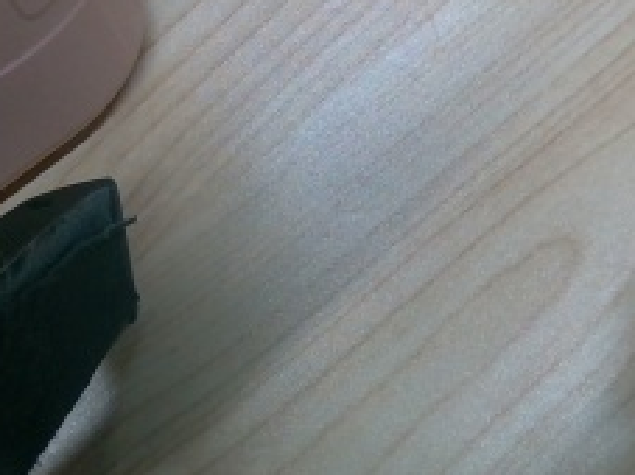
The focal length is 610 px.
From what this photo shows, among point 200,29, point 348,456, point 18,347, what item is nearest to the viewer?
point 18,347

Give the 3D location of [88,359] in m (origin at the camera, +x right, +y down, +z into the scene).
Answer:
(-0.028, 0.015, 0.078)

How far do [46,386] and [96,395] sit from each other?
0.083 feet

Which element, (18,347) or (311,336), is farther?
(311,336)

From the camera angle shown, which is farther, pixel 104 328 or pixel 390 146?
pixel 390 146

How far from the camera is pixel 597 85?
4.14 inches

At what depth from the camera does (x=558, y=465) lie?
8.5 cm

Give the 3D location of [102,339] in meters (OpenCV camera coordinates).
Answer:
(-0.027, 0.013, 0.081)

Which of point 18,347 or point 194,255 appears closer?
point 18,347

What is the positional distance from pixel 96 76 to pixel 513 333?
0.078m

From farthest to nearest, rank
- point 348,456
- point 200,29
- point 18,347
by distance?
point 200,29 > point 348,456 > point 18,347

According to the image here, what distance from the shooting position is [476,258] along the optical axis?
0.096 metres

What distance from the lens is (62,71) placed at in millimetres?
95

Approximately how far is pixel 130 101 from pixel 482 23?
0.067m

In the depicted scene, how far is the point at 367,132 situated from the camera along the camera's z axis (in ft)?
0.348

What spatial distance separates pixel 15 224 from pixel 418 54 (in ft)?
0.238

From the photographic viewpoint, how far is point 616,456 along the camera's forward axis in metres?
0.084

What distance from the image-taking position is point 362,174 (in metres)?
0.104

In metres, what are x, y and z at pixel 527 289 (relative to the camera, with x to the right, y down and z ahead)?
(0.033, 0.008, 0.094)

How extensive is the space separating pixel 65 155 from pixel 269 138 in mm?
35

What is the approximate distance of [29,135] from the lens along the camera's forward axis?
100 mm

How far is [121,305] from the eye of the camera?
0.092 metres
